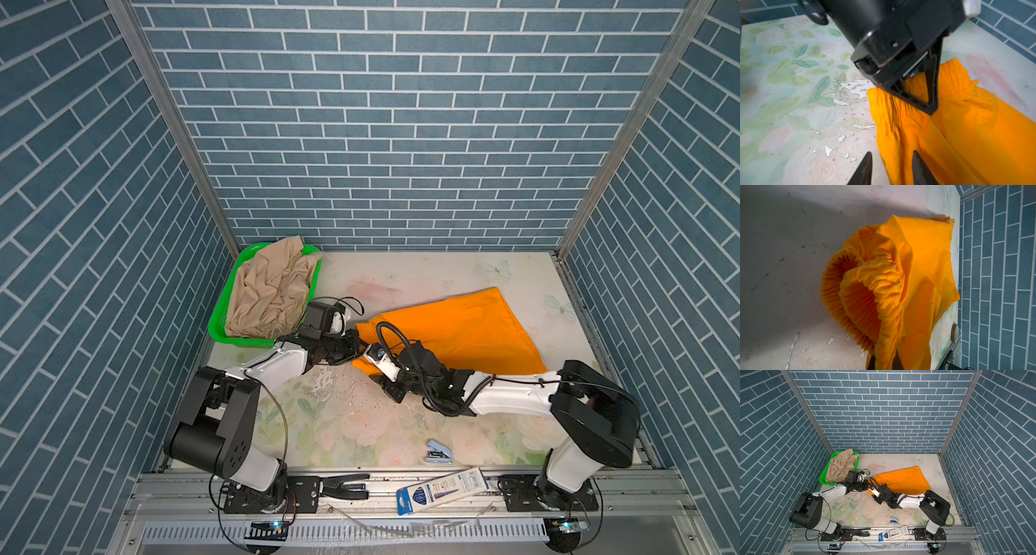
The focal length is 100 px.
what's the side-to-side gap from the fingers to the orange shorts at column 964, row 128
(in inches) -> Right: 4.6 in.
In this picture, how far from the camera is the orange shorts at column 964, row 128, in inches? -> 6.4 in.
